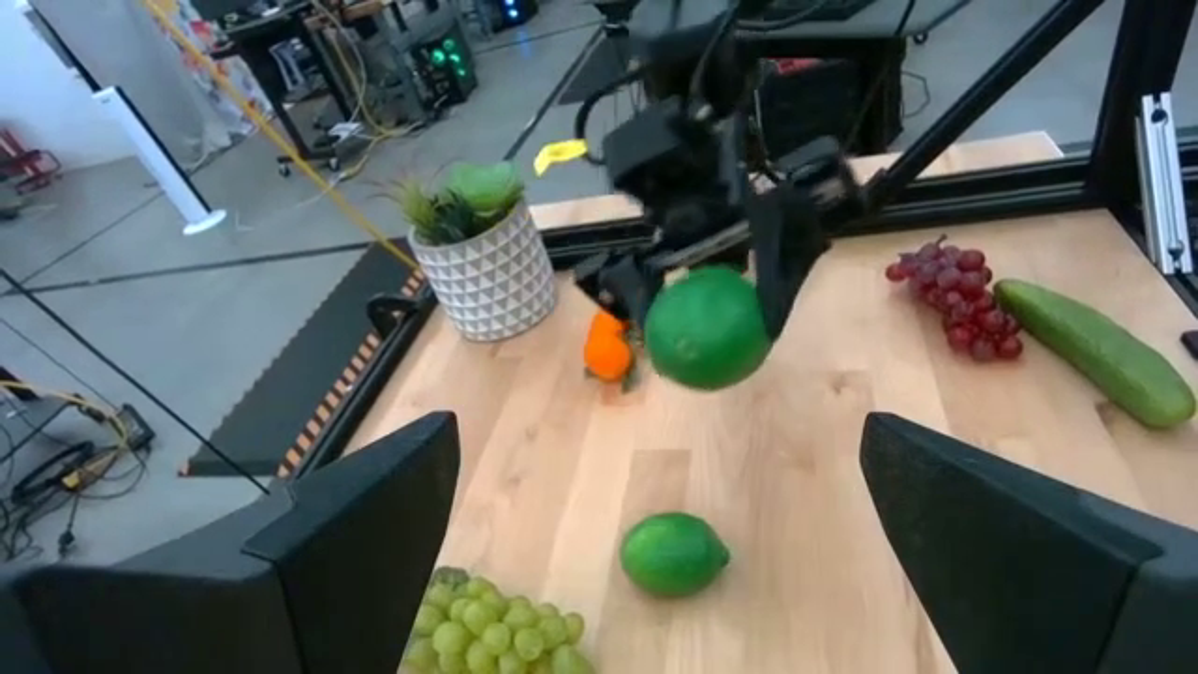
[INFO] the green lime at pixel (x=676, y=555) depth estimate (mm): 381
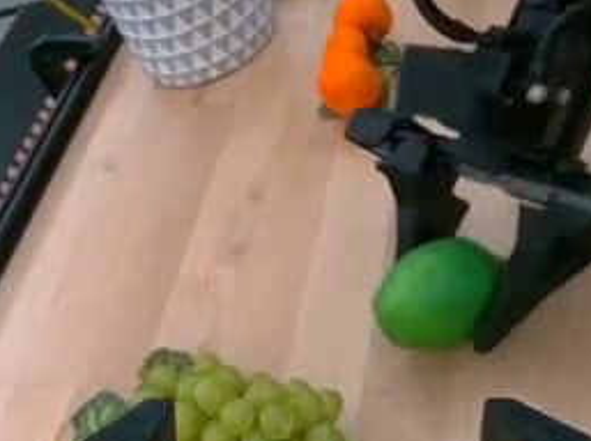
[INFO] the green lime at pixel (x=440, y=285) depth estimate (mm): 357
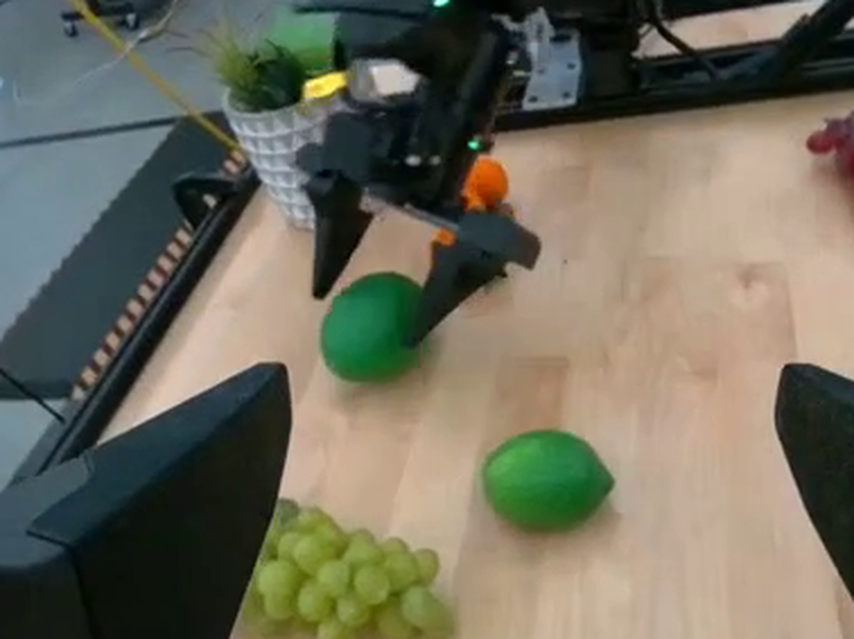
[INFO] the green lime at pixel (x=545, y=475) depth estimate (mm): 382
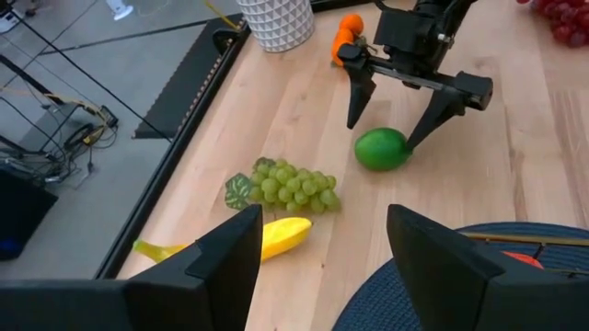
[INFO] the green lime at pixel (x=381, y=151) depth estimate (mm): 359
